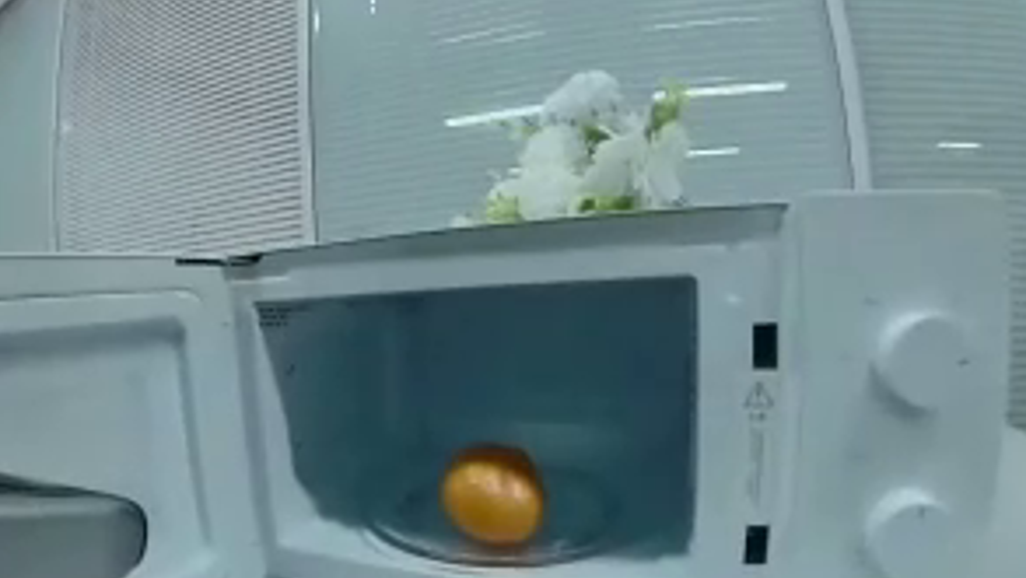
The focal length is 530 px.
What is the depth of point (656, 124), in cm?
31.0
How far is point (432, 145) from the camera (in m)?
1.009
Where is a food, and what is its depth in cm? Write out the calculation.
Pixel: (495, 492)
Endpoints: (442, 497), (544, 497)
Size in the image = 544 - 442 = 102 px
Physical size ≈ 6.7 cm
Distance from the camera = focal length * physical size / size in the image = 530 * 6.7 / 102 = 34.8 cm
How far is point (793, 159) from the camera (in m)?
0.788
